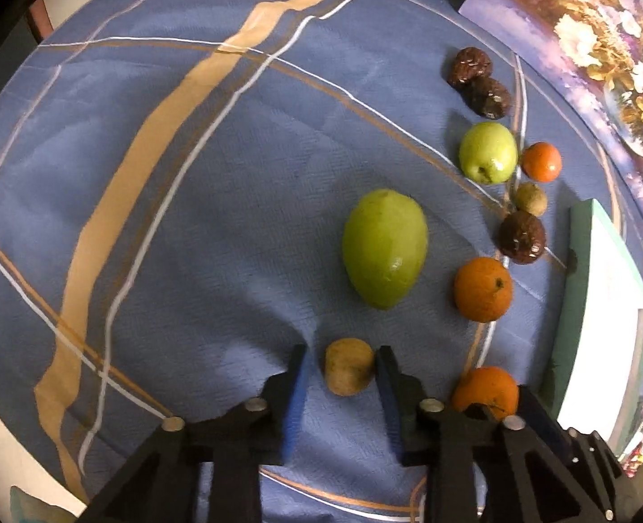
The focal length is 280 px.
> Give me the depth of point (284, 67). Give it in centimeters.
14.6cm.
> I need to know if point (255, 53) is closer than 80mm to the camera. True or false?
False.
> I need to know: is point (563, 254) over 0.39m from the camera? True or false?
False.
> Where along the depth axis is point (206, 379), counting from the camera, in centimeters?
11.2cm.
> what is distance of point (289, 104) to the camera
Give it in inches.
5.6in.
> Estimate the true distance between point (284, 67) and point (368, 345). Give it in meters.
0.175m.
